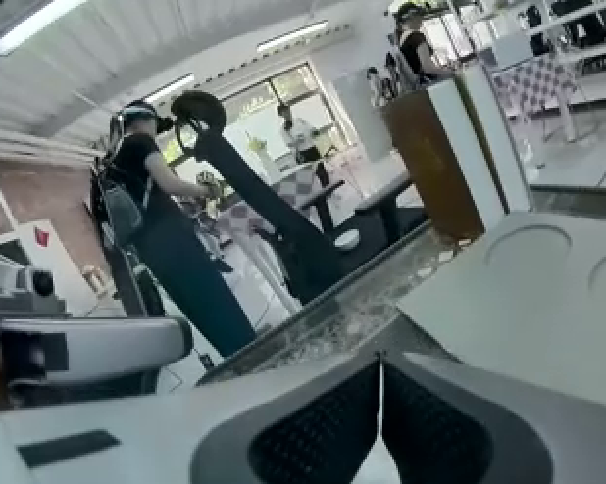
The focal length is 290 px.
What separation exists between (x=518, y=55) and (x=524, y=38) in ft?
0.52

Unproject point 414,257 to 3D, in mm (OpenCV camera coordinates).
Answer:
(168, 26, 430)

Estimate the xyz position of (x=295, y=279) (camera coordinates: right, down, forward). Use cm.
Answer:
(-2.8, 12.5, 101.5)

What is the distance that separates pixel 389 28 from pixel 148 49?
3768 mm

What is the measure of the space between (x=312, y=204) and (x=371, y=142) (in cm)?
370.1

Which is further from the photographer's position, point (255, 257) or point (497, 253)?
point (255, 257)

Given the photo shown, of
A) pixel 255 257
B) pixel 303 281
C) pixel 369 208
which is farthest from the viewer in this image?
pixel 255 257

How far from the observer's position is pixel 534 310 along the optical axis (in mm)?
164

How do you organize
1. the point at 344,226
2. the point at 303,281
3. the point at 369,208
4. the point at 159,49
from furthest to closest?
the point at 159,49, the point at 344,226, the point at 303,281, the point at 369,208

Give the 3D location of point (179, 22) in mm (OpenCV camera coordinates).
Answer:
(-1529, -2362, 2847)

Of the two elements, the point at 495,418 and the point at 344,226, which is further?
the point at 344,226

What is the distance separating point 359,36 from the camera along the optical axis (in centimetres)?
427.9

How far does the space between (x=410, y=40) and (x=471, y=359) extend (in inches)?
83.67

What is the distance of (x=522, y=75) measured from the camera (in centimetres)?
141.8

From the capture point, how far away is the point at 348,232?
1245 mm

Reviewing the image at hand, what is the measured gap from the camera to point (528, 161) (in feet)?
5.83

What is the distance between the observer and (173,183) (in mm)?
1320

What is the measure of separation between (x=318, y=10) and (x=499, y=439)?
4.80m

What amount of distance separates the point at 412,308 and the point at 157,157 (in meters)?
1.35

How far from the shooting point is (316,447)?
3.26 inches

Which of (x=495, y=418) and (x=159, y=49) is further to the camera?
(x=159, y=49)

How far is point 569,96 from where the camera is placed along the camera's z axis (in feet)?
4.86

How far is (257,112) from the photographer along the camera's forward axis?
445.3cm
